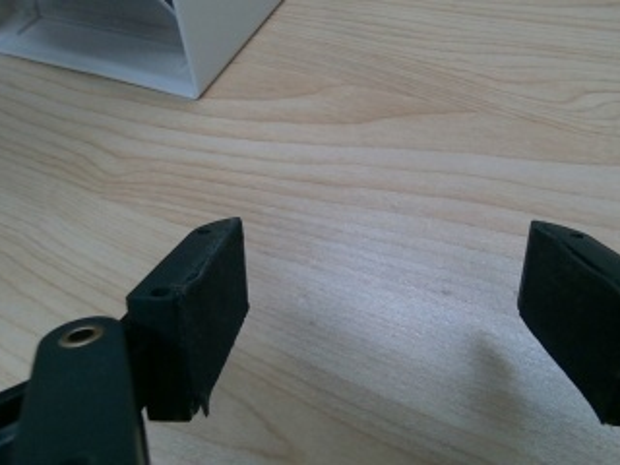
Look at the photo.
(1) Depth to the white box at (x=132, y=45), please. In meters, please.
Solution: Depth: 0.211 meters.
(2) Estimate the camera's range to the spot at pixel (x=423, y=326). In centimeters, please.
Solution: Roughly 11.7 centimeters.
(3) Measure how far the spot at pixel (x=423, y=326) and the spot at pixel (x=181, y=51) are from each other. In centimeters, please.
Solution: Approximately 16.8 centimeters.
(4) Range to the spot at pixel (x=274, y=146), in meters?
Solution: Depth: 0.164 meters.
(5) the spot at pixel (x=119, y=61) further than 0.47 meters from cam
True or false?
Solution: false
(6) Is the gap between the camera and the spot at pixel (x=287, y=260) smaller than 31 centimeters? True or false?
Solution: true
